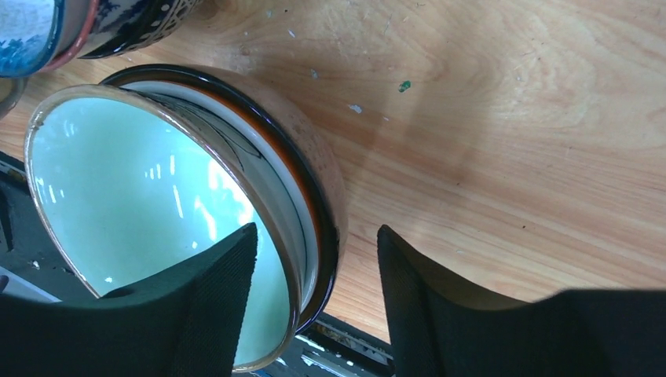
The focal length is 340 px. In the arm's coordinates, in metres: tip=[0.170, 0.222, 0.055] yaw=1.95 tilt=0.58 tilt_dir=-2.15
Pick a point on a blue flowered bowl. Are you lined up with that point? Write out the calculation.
Blue flowered bowl: at (31, 17)
Going straight down, the gripper lands at: (345, 194)
Gap right in the picture: about -0.102 m
Gap up in the picture: about 0.085 m
Picture right, in the arm's axes = (cos(yaw), sin(yaw)) = (cos(1.95), sin(1.95)) = (-0.370, 0.929)
Picture up, in the arm's axes = (-sin(yaw), cos(yaw)) = (-0.929, -0.370)
Move = gap right * picture right + gap up * picture up = -0.102 * (-0.370, 0.929) + 0.085 * (-0.929, -0.370) = (-0.041, -0.126) m
New position = tip + move = (0.170, 0.222) + (-0.041, -0.126) = (0.129, 0.096) m
Length of the move = sqrt((-0.041)^2 + (-0.126)^2) = 0.133 m
Lined up (within 0.02 m)? 0.133 >= 0.02, so no
